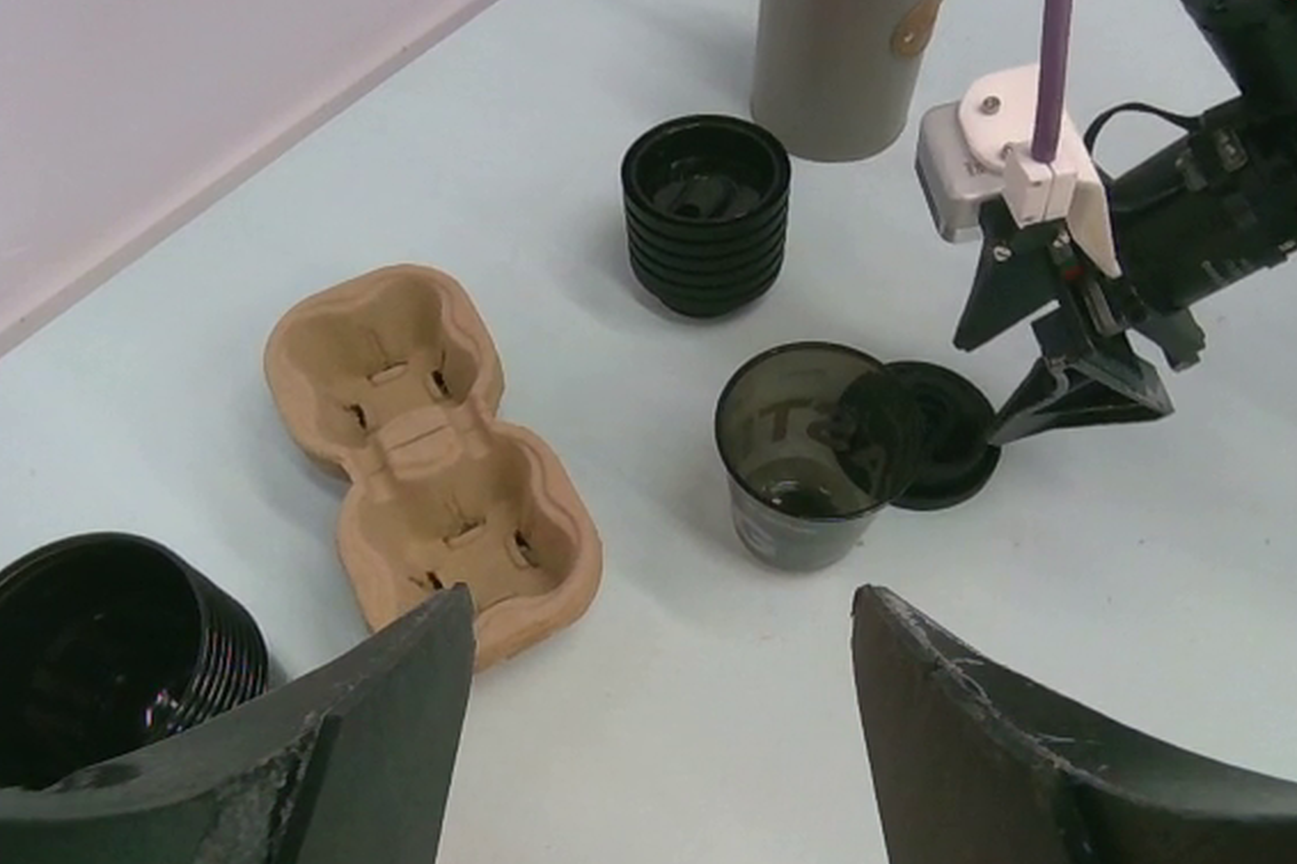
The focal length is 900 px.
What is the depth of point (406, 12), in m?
0.636
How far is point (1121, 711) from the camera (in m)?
0.415
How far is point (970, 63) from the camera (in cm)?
62.1
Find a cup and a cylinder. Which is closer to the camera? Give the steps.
Cup: at (816, 429), depth ≈ 42.6 cm
Cylinder: at (849, 17), depth ≈ 49.2 cm
Compare the depths: 42.6 < 49.2
Answer: cup
